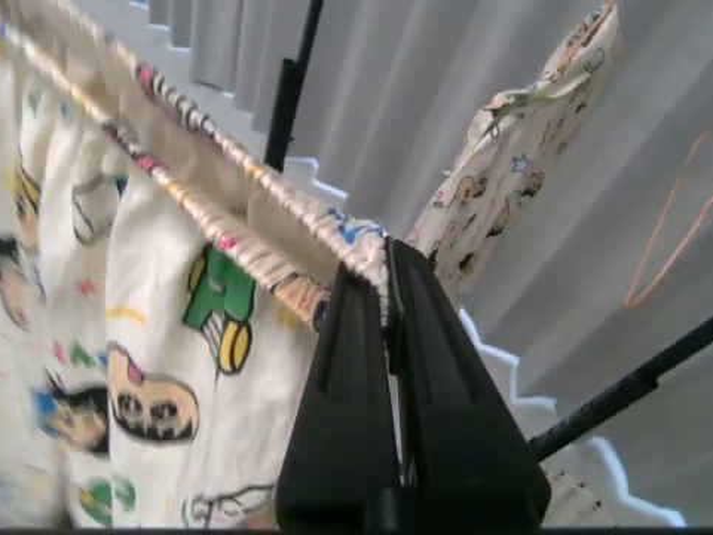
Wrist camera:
From where this photo was taken, how far away is the point at 609,122, in m? Just the number.
1.06

How far does the camera sit from the point at 678,69, in m? Just the number.
0.94

Along the viewing direction, how far away is the point at 434,107, in m? Just the number.
1.39

How far into the scene is the point at 370,43, counting from the camera, in m? Just the number.
1.45

